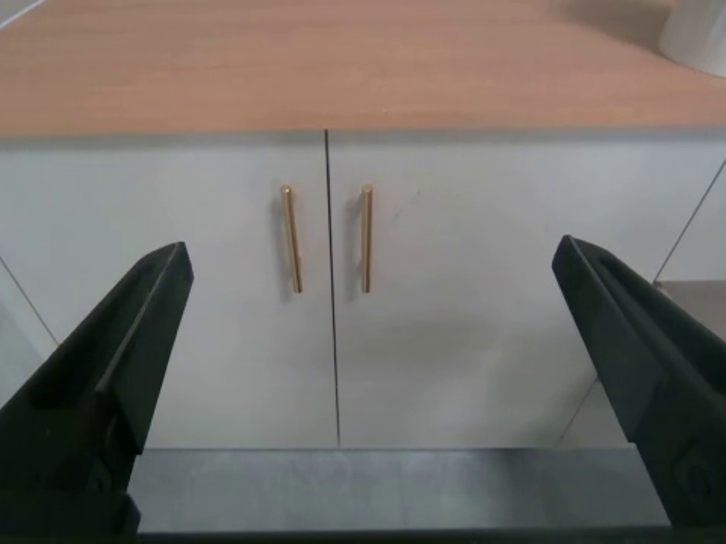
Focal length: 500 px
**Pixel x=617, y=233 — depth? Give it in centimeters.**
The picture puts pixel x=617, y=233 at a depth of 53.1 cm.

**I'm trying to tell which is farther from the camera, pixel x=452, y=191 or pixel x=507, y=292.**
When pixel x=452, y=191 and pixel x=507, y=292 are compared by camera distance, the farther is pixel x=507, y=292.

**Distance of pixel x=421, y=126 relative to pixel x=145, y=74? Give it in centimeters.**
The distance from pixel x=145, y=74 to pixel x=421, y=126 is 26.7 cm.

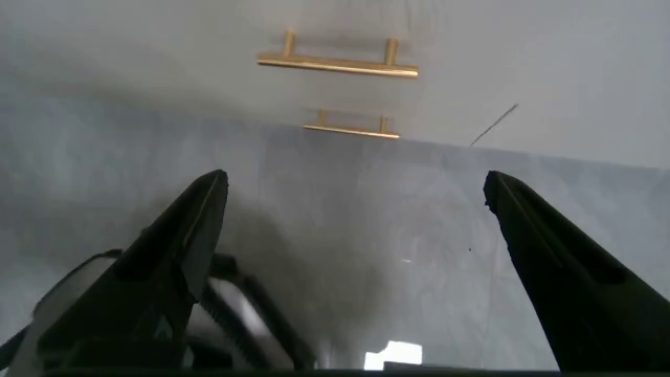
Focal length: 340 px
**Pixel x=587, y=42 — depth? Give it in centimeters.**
The picture puts pixel x=587, y=42 at a depth of 25.1 cm.

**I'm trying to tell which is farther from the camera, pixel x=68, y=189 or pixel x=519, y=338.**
When pixel x=68, y=189 and pixel x=519, y=338 are compared by camera distance, the farther is pixel x=68, y=189.

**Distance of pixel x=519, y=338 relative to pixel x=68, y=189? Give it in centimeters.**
The distance from pixel x=68, y=189 to pixel x=519, y=338 is 98.1 cm.

